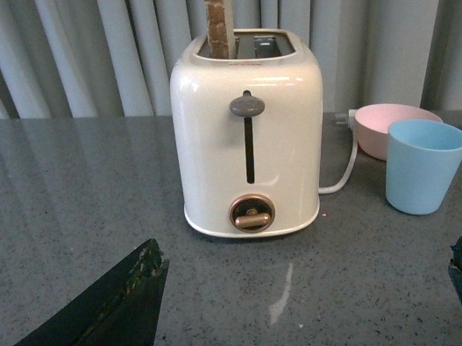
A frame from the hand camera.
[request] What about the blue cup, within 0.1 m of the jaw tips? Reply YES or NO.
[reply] NO
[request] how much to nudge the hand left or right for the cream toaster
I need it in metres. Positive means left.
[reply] +0.023
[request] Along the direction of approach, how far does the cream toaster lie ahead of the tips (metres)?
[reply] 0.140
